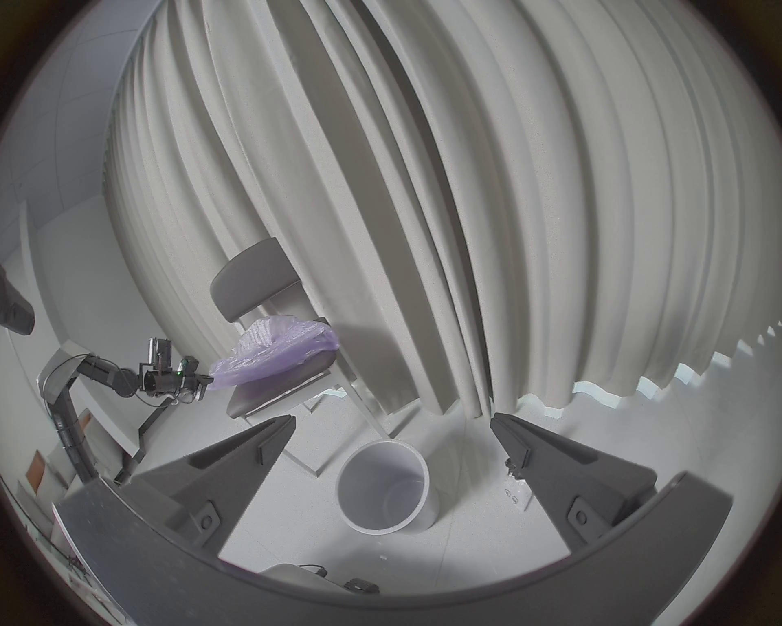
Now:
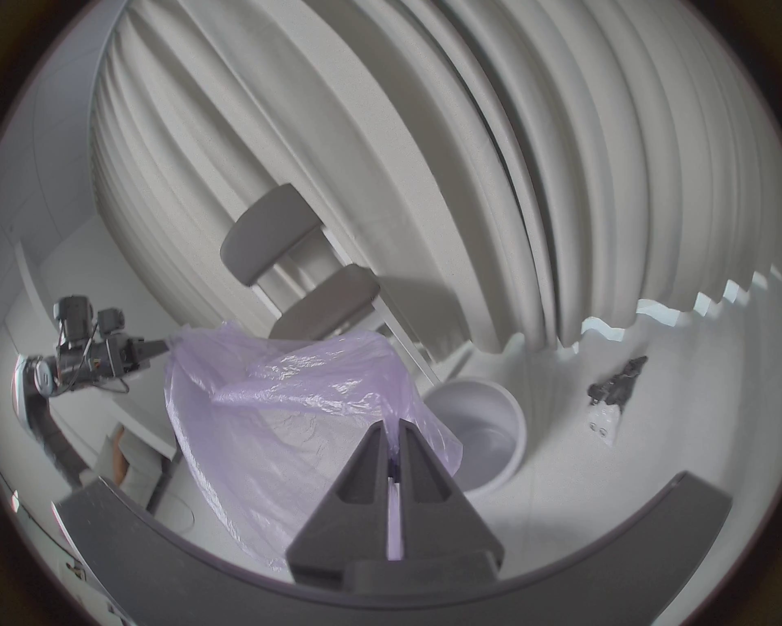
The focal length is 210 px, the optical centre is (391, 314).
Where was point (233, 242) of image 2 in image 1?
[223, 282]
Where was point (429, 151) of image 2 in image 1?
[386, 254]
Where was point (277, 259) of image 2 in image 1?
[260, 302]
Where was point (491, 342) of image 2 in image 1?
[433, 405]
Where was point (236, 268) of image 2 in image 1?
[222, 305]
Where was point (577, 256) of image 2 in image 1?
[507, 351]
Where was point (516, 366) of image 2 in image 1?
[454, 428]
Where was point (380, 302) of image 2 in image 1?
[335, 367]
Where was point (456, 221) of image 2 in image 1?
[403, 312]
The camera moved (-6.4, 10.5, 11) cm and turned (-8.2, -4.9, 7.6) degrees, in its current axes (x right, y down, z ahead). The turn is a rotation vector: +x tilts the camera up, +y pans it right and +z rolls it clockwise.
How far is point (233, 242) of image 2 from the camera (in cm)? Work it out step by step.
Same point in image 1: (223, 282)
Lens distortion: too large to triangulate
Depth: about 59.5 cm
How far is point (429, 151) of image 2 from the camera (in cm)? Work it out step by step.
Same point in image 1: (386, 254)
Lens distortion: too large to triangulate
Depth: about 33.2 cm
